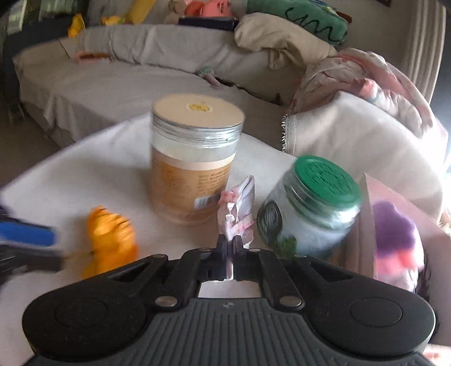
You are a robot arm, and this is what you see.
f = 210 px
Robot gripper fingers open to 2.9 centimetres: is the tall jar located at x=196, y=130 narrow enough to fit between them? Return a boolean.
False
If someone slid the green-lidded jar located at x=310, y=210 over to the tall jar located at x=196, y=130, would it travel up or down in the frame?
Up
The tall jar located at x=196, y=130: which way does the green-lidded jar located at x=310, y=210 have to move to get there, right or left?
Left
